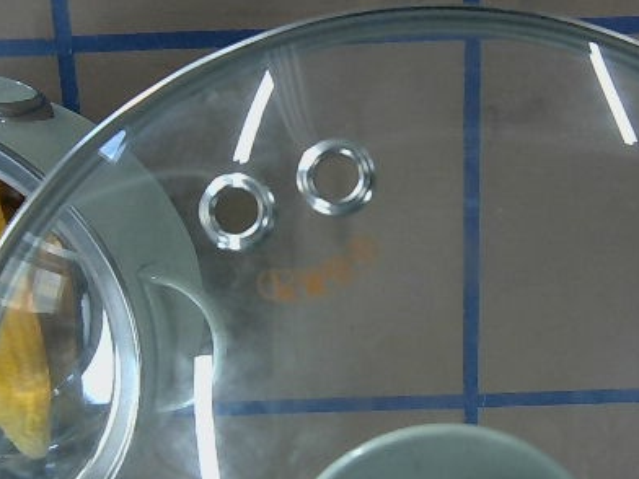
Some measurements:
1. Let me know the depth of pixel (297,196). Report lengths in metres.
0.25 metres
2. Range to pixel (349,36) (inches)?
7 inches
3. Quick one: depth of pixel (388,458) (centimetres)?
15 centimetres
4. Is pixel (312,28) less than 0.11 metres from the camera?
no
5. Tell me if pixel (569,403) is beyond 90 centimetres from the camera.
no
